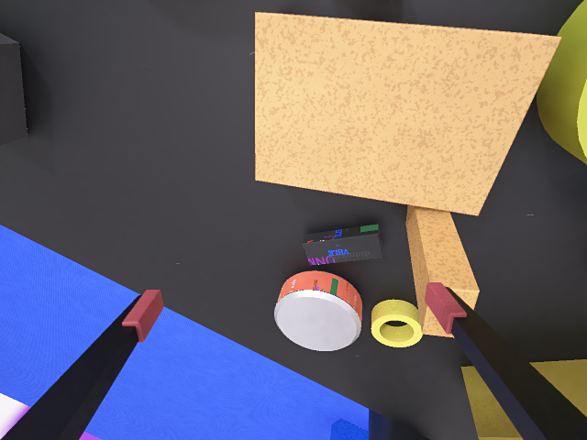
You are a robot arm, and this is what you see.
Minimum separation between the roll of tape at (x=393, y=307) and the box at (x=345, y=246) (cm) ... 6
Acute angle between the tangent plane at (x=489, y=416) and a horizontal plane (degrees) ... 90
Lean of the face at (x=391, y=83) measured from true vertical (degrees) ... 90
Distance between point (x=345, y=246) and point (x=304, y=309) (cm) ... 7
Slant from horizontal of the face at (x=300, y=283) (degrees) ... 90
